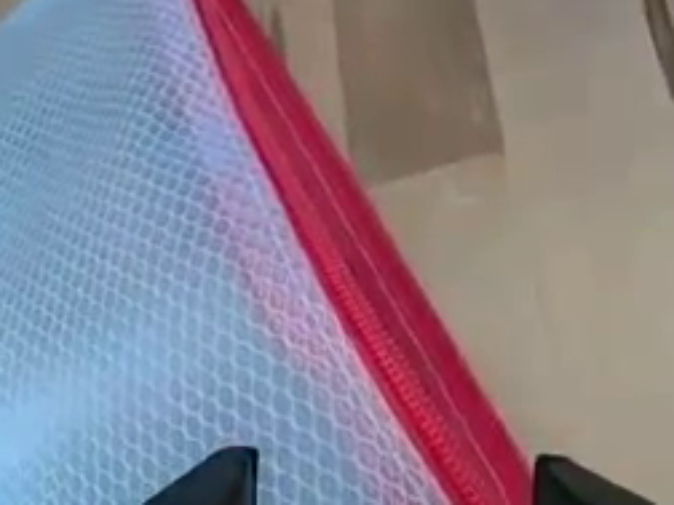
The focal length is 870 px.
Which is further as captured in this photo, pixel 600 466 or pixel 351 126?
pixel 351 126

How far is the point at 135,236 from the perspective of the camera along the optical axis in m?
0.216

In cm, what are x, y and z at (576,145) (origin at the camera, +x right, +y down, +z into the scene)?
(6.4, -2.8, 23.9)

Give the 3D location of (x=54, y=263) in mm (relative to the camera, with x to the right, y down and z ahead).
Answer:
(-74, 3, 224)

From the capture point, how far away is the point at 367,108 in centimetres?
26.9

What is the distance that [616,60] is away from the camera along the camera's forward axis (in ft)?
0.820

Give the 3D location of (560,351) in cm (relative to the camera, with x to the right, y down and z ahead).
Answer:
(5.4, 2.4, 21.0)

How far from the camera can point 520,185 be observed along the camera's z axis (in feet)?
0.782

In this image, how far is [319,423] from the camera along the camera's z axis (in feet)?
0.579

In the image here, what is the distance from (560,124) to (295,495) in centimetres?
13.1

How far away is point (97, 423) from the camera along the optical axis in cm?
19.6

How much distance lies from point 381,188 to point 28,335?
0.347ft

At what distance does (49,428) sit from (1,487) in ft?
0.059

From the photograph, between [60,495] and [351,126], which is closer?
[60,495]

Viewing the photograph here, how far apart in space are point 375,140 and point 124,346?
0.102m

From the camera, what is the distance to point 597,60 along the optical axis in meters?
0.252

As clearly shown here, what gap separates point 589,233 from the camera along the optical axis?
0.224m

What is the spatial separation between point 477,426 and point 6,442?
0.113 meters

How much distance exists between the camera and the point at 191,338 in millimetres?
196

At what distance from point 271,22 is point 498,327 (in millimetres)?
143
